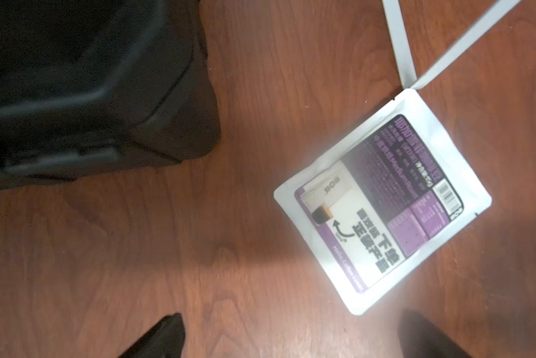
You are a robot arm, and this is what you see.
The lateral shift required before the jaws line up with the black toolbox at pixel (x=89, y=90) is 4.7 centimetres left.
